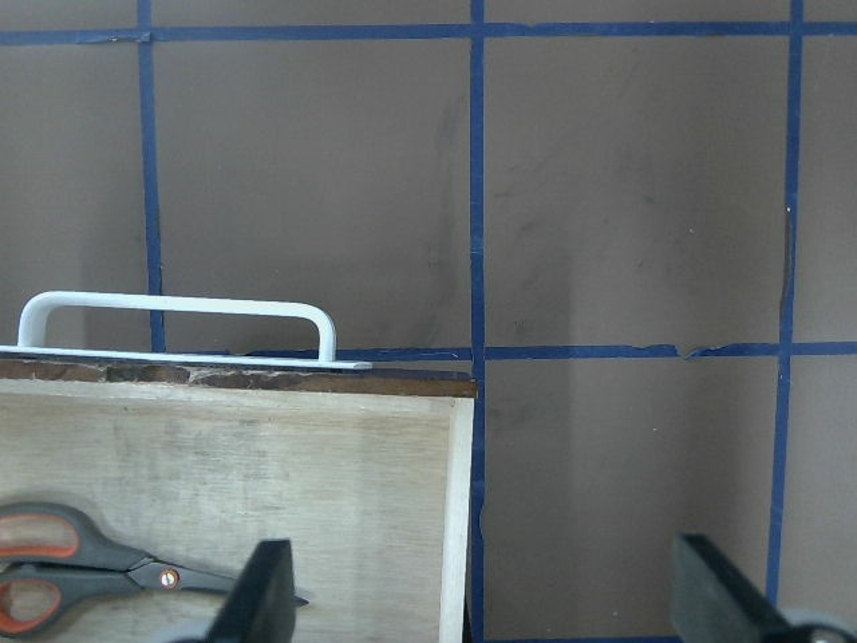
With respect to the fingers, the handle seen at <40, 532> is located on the left.
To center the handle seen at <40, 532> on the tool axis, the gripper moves 23.0 cm to the left and 7.6 cm down.
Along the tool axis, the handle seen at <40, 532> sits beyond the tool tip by 17.9 cm.
